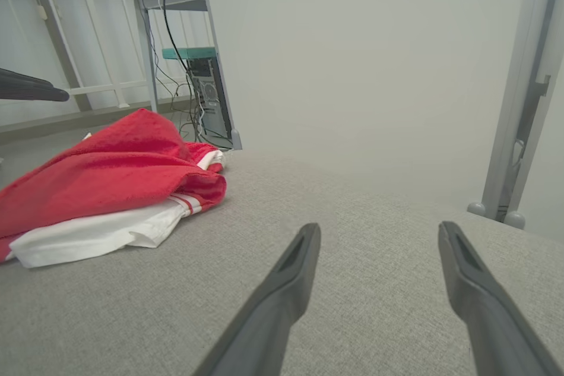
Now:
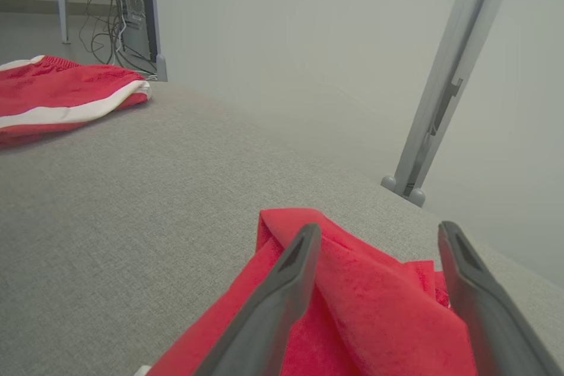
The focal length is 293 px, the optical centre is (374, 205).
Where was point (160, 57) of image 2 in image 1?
[234, 132]
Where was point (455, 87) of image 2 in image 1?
[542, 85]
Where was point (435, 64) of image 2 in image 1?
[512, 66]
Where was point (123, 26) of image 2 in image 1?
[202, 113]
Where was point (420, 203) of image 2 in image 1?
[520, 226]
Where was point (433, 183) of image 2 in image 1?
[532, 201]
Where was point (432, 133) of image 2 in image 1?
[521, 143]
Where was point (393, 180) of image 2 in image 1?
[481, 207]
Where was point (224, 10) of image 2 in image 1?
[282, 74]
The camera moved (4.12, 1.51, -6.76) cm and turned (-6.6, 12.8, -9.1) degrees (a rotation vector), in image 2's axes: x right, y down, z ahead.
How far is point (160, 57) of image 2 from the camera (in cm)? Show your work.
Match in image 1: (234, 132)
Lens distortion: small
Without the rotation = (234, 132) rotated by (6.6, -12.8, 9.1) degrees = (153, 49)
Disparity in y = 49 − 57 = -8 px, too small to triangulate
Estimated depth ≈ 98.3 cm
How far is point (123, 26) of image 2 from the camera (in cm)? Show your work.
Match in image 1: (202, 113)
Lens distortion: too large to triangulate
Estimated depth ≈ 142.7 cm
